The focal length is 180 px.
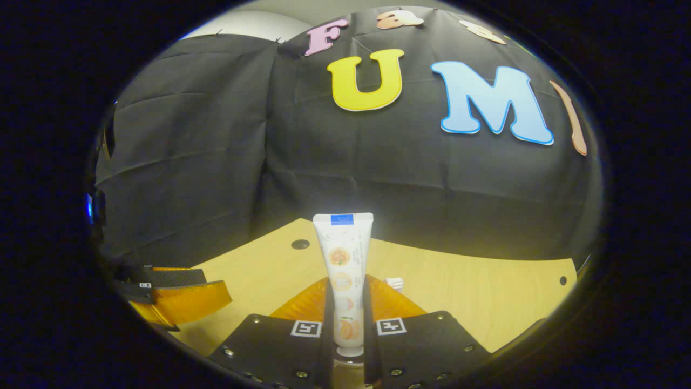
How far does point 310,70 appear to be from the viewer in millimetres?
570

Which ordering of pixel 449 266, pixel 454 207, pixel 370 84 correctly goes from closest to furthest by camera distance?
pixel 449 266 < pixel 454 207 < pixel 370 84

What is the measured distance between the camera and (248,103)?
0.649 metres

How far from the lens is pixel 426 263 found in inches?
14.66

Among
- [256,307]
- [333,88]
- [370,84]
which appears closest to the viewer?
[256,307]

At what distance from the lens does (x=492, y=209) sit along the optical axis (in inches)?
13.95

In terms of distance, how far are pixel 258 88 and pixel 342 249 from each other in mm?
997

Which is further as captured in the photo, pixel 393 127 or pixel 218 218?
pixel 218 218

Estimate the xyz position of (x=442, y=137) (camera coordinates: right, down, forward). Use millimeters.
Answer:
(272, -196, 404)

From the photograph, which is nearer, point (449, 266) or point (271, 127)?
point (449, 266)

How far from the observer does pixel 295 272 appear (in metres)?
0.349

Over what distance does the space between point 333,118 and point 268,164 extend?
43.3cm

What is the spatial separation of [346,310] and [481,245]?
485 mm

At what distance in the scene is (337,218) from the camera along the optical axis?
0.364 ft

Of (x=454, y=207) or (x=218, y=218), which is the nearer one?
(x=454, y=207)

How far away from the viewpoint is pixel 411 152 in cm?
47.0

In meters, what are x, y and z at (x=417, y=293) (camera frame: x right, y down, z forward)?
(0.142, 0.214, 0.278)

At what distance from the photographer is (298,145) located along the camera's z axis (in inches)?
27.21

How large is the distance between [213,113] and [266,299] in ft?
2.863

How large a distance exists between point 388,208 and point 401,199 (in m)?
0.057

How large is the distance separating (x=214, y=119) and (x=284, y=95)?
37.1 centimetres

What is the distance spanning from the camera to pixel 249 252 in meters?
0.408

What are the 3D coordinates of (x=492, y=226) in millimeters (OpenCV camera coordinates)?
(418, 87, 357)
